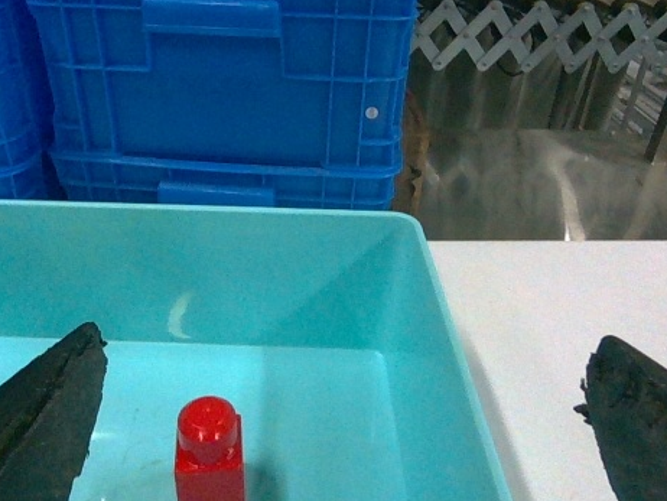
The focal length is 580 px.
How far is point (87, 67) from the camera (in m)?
0.470
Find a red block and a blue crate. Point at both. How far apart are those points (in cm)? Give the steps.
Red block: at (208, 442), depth: about 25.2 cm
Blue crate: at (189, 65), depth: about 46.7 cm
Offset in the image plane: about 22.7 cm
Depth offset = 46.7 - 25.2 = 21.5 cm
Straight-line distance = sqrt(offset in the image plane^2 + depth offset^2) = sqrt(22.7^2 + 21.5^2) = 31.3 cm
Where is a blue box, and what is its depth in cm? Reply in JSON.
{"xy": [308, 318], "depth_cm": 36.8}
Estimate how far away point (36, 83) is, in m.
0.505
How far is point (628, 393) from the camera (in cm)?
8.9
